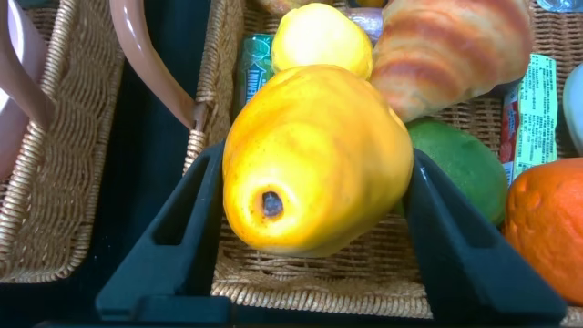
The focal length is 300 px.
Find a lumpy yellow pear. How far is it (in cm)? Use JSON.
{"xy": [313, 159], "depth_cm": 8.1}
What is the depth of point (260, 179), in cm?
8.2
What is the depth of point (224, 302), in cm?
6.8
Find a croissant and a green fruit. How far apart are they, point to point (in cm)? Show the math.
Croissant: pixel (452, 46), depth ≈ 14.9 cm
Green fruit: pixel (460, 169), depth ≈ 15.6 cm
Offset across the image ≈ 6.3 cm
Depth offset = 15.6 − 14.9 = 0.7 cm
Distance = √(offset across the image² + depth offset²) = √(6.3² + 0.7²) = 6.3 cm
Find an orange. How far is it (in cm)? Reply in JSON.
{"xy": [547, 227], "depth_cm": 14.5}
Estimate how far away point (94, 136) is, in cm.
21.0
